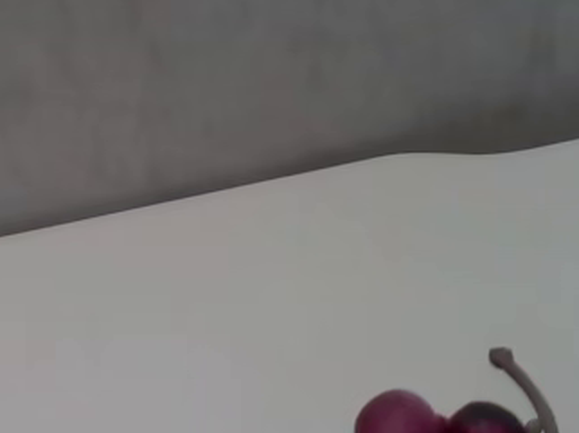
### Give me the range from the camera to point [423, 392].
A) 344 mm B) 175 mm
A

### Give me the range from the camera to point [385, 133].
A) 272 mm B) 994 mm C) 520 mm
C

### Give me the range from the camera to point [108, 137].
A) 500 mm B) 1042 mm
A

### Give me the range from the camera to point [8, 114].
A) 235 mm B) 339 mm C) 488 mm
C

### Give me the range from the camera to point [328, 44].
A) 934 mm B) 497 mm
B

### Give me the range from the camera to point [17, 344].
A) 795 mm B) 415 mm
B

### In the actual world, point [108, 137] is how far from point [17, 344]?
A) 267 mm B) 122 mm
B

